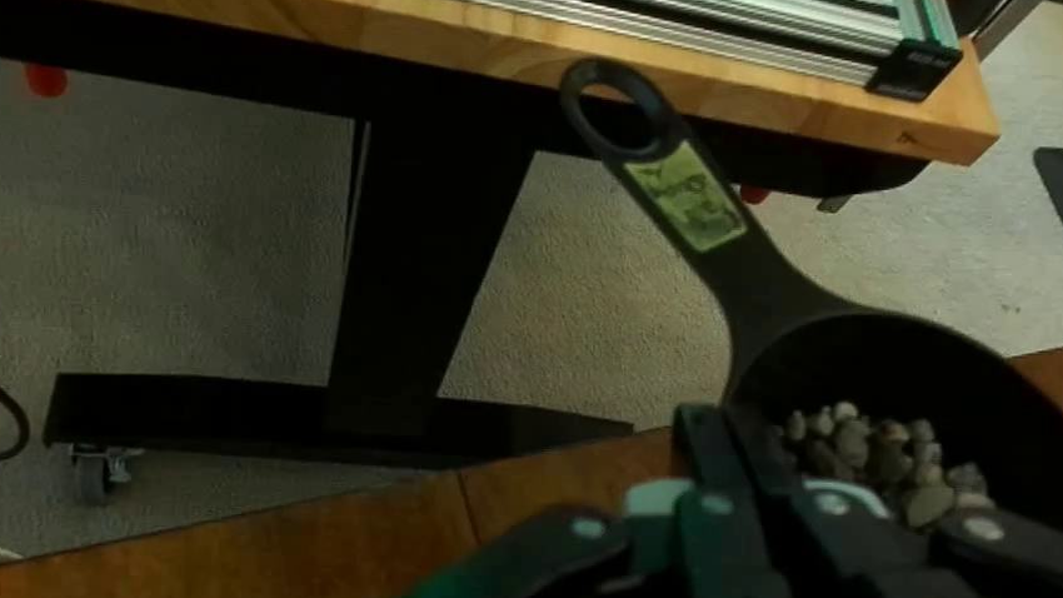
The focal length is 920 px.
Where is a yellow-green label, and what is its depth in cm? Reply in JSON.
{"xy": [677, 182], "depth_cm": 18.6}
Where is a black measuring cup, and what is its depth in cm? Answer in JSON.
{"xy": [822, 350], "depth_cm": 18.2}
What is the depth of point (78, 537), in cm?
95.9
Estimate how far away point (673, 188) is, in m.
0.186
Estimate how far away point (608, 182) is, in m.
1.373
